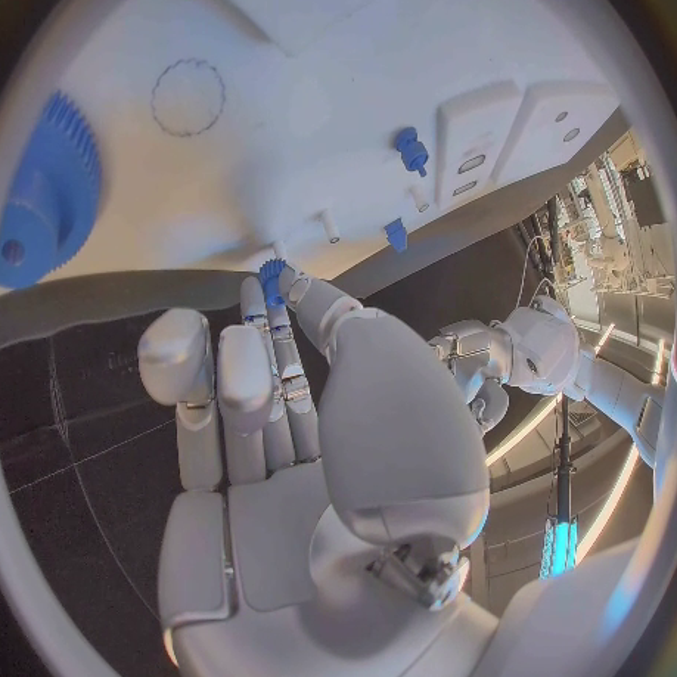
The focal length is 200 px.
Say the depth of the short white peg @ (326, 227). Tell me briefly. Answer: Estimated at 13 cm.
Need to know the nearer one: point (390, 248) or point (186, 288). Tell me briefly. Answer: Point (186, 288) is the nearer one.
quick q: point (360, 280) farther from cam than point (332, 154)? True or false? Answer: true
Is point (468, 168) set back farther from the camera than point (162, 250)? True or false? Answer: true
